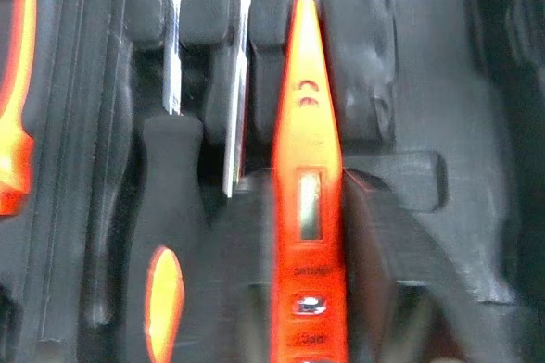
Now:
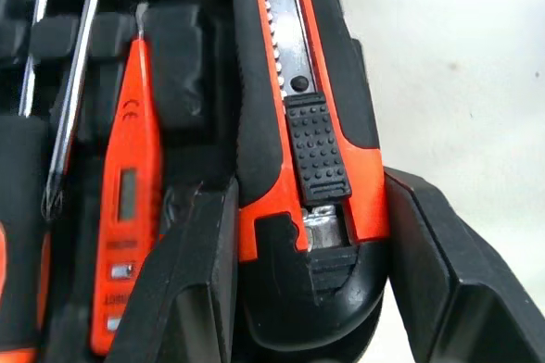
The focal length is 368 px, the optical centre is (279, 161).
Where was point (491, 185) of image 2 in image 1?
out of view
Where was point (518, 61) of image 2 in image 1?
out of view
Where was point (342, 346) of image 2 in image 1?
out of view
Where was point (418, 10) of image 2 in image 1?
out of view
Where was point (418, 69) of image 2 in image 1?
out of view
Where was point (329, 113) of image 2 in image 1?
out of view
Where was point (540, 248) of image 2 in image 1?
out of view
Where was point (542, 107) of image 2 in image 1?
out of view
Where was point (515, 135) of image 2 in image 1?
out of view
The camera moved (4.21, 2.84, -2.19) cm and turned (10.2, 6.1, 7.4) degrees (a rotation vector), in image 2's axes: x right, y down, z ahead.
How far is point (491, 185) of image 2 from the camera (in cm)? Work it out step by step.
Match in image 1: out of view, so can't triangulate
Depth by eye ≈ 11.8 cm
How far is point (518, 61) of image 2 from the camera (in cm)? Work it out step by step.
Match in image 1: out of view, so can't triangulate
Depth by eye ≈ 13.3 cm
